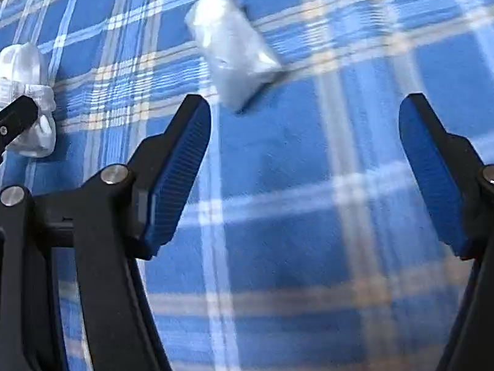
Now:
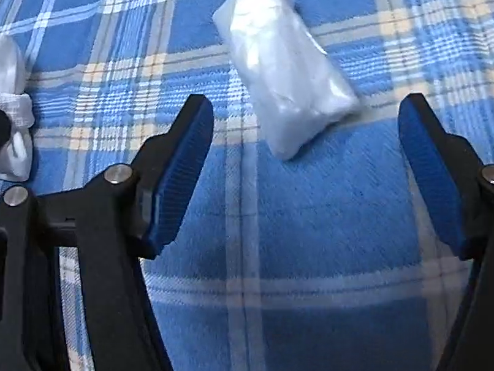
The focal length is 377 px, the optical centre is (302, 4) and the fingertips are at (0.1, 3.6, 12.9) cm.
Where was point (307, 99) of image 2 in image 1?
[242, 65]
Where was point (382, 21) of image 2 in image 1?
[305, 10]
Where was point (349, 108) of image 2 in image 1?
[274, 70]
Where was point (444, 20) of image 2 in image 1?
[352, 3]
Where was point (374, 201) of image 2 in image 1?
[296, 135]
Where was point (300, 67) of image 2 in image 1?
[237, 45]
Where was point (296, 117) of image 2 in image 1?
[234, 76]
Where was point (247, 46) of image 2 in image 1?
[204, 34]
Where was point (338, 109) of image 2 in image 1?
[265, 71]
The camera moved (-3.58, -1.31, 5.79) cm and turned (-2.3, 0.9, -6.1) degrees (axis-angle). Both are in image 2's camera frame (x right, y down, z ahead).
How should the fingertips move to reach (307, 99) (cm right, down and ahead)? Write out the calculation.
Same point in image 1: (242, 65)
Lens distortion: small
Without the rotation = (242, 65) rotated by (2.3, -0.9, 6.1) degrees = (231, 43)
Parallax in x = 231 − 307 = -76 px
Pixels from centre = 231 − 302 = -71 px
Depth = (focal length × move right − pixels from centre × move ahead) ÷ parallax = (377 × (-3.58) − (-71) × 5.79) ÷ (-76) = (-1349.66 − (-411.09)) ÷ (-76) = -938.57 ÷ (-76) = 12.3 cm
Right of the camera = (x − centre x) × depth ÷ focal length = (307 − 302) × 12.3 ÷ 377 = 0.2 cm
Down from the camera = (y − centre y) × depth ÷ focal length = (99 − 4) × 12.3 ÷ 377 = 3.1 cm
From the fingertips = (right, down, depth) − fingertips = (0.2, 3.1, 12.3) − (0.1, 3.6, 12.9) = (0.1, -0.5, -0.6) cm
Is that point where the fingertips would close? yes
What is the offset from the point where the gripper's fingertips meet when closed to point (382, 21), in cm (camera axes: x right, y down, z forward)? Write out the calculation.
Same point in image 1: (305, 10)
Lens distortion: small
Without the rotation = (305, 10) rotated by (2.3, -0.9, 6.1) degrees = (299, -5)
Parallax in x = 299 − 382 = -83 px
Pixels from centre = 299 − 302 = -3 px
Depth = (focal length × move right − pixels from centre × move ahead) ÷ parallax = (377 × (-3.58) − (-3) × 5.79) ÷ (-83) = (-1349.66 − (-17.37)) ÷ (-83) = -1332.29 ÷ (-83) = 16.1 cm
Right of the camera = (x − centre x) × depth ÷ focal length = (382 − 302) × 16.1 ÷ 377 = 3.4 cm
Down from the camera = (y − centre y) × depth ÷ focal length = (21 − 4) × 16.1 ÷ 377 = 0.7 cm
From the fingertips = (right, down, depth) − fingertips = (3.4, 0.7, 16.1) − (0.1, 3.6, 12.9) = (3.3, -2.9, 3.2) cm
Is that point where the fingertips would close? no
